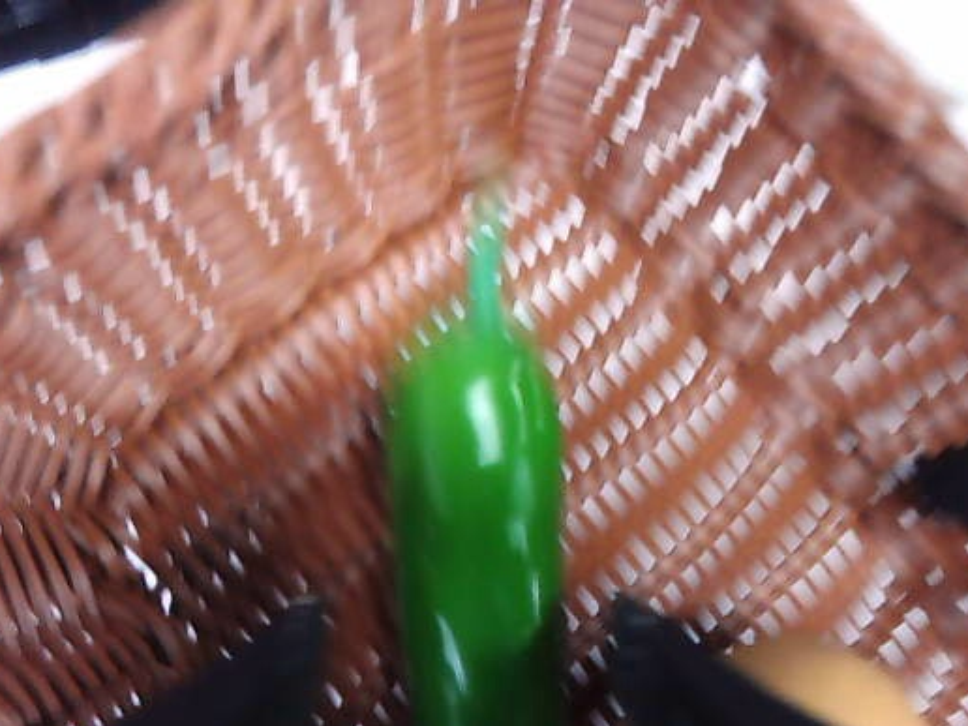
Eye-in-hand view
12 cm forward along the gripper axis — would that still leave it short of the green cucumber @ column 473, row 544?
no
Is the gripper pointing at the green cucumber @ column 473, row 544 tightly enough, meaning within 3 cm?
yes
